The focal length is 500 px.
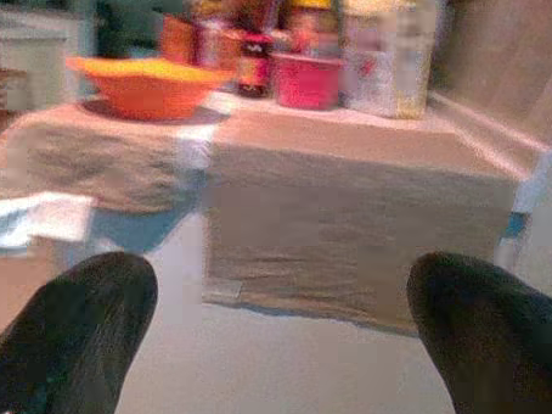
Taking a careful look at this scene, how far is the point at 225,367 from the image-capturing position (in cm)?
56.7

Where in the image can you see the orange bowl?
(148, 84)

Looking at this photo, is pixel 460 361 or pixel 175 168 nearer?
pixel 460 361

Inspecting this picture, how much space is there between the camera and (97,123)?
1.511 feet

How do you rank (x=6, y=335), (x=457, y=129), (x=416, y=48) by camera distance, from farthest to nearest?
1. (x=416, y=48)
2. (x=457, y=129)
3. (x=6, y=335)

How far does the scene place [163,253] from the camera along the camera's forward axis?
1.669ft

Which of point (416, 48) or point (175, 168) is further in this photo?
point (416, 48)

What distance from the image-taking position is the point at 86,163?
0.455 meters

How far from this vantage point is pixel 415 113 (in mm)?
726

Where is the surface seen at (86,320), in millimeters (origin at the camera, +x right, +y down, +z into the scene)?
(-27, 16, 68)

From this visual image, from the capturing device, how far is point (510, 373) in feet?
0.235

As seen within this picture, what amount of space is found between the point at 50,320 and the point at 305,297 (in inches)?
18.31

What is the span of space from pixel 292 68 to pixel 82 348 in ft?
2.379

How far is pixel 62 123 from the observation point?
447 millimetres

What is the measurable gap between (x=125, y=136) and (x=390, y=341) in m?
0.344

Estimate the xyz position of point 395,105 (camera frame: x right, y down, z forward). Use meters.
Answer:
(0.178, -0.151, 0.761)

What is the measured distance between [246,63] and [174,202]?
0.389 metres

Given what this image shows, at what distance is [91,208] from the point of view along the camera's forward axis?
47.5cm
